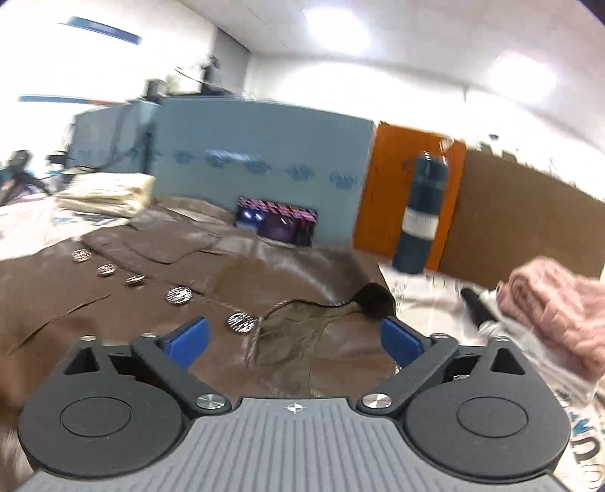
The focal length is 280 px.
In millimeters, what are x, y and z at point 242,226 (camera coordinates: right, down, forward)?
(-104, -50, 558)

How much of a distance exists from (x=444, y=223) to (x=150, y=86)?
0.855 metres

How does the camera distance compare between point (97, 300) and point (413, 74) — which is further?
point (413, 74)

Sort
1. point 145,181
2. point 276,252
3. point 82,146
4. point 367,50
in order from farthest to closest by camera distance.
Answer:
point 367,50 > point 82,146 > point 145,181 > point 276,252

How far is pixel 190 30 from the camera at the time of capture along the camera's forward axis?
95.16 inches

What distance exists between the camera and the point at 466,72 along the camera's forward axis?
2.576m

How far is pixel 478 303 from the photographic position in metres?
0.330

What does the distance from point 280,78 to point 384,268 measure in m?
4.239

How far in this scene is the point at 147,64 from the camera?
6.993 ft

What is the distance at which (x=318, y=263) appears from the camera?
1.254ft

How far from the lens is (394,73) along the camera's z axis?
3225mm

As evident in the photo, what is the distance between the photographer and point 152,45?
2074 mm

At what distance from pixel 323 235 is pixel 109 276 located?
0.407 m

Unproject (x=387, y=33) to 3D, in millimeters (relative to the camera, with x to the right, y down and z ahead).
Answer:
(1049, -2466, 2360)

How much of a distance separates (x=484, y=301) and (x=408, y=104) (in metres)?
3.844

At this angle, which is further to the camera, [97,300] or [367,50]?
[367,50]

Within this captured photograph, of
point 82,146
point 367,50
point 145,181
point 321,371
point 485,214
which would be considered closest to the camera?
point 321,371

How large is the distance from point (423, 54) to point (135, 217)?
12.135 ft

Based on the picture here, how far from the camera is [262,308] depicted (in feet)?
0.899

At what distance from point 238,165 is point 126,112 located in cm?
37.6

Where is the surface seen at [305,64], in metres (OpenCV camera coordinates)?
(0.166, -2.831, 3.597)

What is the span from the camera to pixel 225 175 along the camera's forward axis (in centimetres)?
55.8

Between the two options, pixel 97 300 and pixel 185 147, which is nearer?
pixel 97 300
